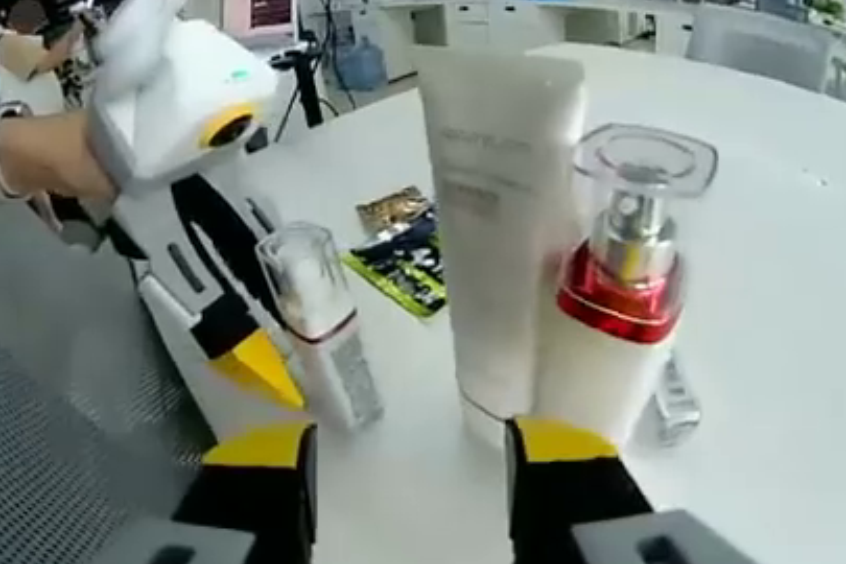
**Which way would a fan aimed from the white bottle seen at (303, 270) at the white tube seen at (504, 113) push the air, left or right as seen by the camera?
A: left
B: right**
B

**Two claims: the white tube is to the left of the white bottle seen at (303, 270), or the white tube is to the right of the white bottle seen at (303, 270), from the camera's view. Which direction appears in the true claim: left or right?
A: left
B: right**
B

